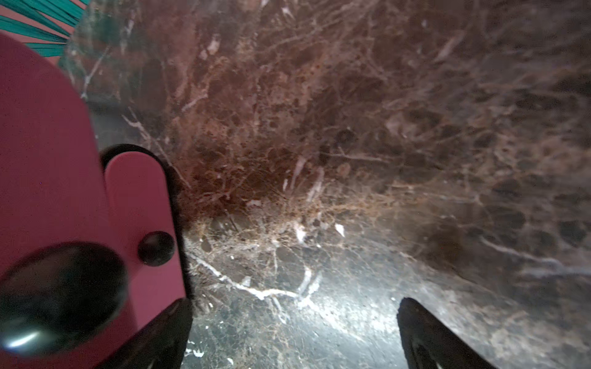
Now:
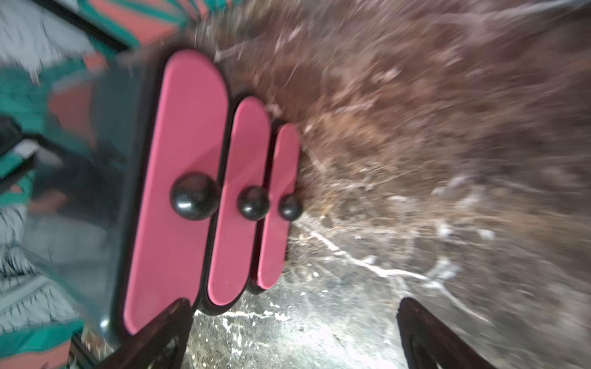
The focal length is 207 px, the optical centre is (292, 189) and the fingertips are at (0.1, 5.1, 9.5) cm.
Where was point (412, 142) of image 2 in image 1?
[250, 129]
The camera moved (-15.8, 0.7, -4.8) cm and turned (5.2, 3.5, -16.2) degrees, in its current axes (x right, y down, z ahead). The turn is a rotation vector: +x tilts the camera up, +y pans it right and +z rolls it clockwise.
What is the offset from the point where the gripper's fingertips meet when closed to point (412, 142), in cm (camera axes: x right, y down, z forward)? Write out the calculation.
Same point in image 1: (250, 129)
Lens distortion: small
With the camera's turn undone = (250, 129) rotated by (-5.2, -3.5, 16.2) degrees = (254, 137)
Disparity in x = 254 − 412 = -158 px
Pixels from centre = 254 − 292 = -38 px
Depth = (focal length × move right − pixels from centre × move ahead) ÷ disparity = (207 × (-15.8) − (-38) × (-4.8)) ÷ (-158) = (-3270.6 − 182.4) ÷ (-158) = -3453 ÷ (-158) = 21.9 cm
Right of the camera ≈ 12.7 cm
Down from the camera ≈ -4.7 cm
Offset = (right, down, depth) − fingertips = (12.7, -4.7, 21.9) − (0.1, 5.1, 9.5) = (12.6, -9.8, 12.4) cm
Between the fingers? no
